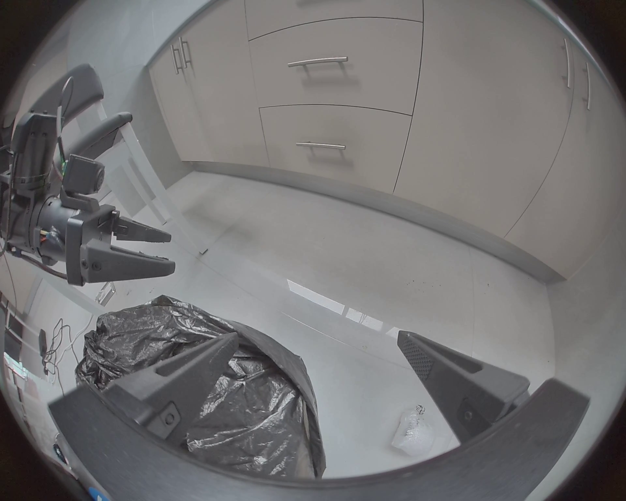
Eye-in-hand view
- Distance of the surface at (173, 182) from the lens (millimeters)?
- 868 millimeters.
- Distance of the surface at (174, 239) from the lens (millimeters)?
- 544 millimeters.
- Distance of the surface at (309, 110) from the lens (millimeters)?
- 383 millimeters.
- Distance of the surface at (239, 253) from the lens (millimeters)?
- 485 millimeters.
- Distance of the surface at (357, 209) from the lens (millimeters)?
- 595 millimeters.
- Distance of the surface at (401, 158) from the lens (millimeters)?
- 372 millimeters.
